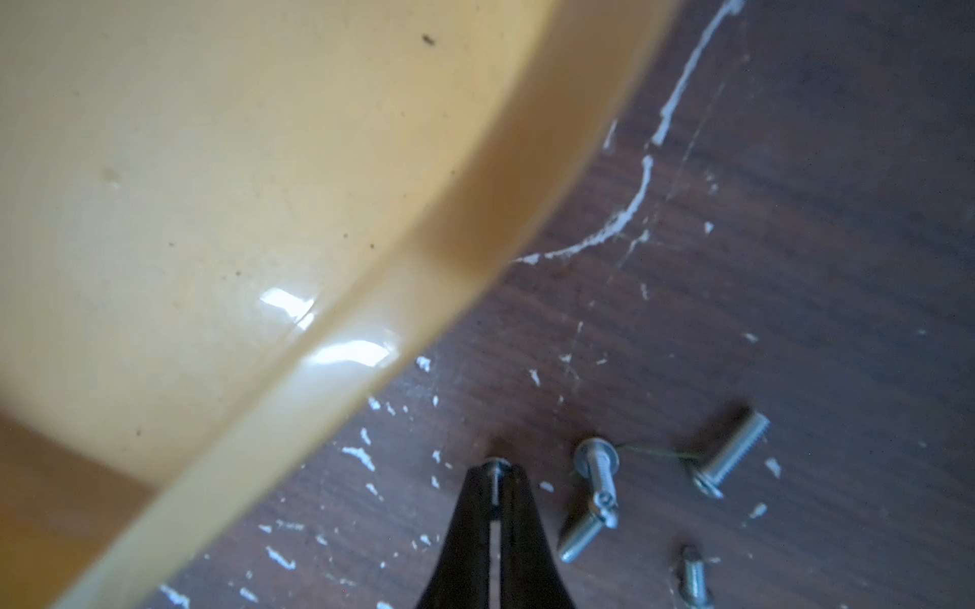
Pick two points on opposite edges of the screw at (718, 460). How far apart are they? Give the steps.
True size ≈ 2.3 cm
Edge pixels: (700, 489), (751, 409)
Size in pixels = √((751 - 700)² + (489 - 409)²) = 95 px
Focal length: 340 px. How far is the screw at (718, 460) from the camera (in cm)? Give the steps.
Depth = focal length × true size / size in pixels = 340 × 2.3 / 95 = 8.2 cm
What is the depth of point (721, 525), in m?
0.096
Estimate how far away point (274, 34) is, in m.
0.079
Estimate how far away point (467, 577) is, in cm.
6.2
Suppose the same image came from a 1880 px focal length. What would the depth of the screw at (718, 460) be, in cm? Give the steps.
Depth = focal length × true size / size in pixels = 1880 × 2.3 / 95 = 45.5 cm
